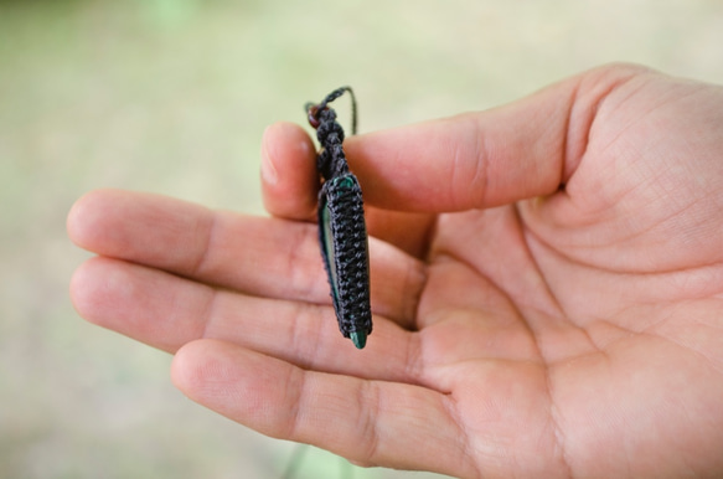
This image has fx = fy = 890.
Operator: Find the distance between the black macrame pendant near 341,223 and the camera.
A: 58 centimeters
B: 19 centimeters
C: 11 centimeters
D: 33 centimeters
Robot: B
Operator: Now find how far the spot at pixel 212,230 is from the black macrame pendant near 341,223.
A: 2 centimeters
B: 21 centimeters
C: 4 centimeters
D: 9 centimeters
Robot: C
Operator: Please report the distance between the lens and the spot at pixel 212,230.
A: 86 centimeters
B: 43 centimeters
C: 169 centimeters
D: 22 centimeters
Robot: D
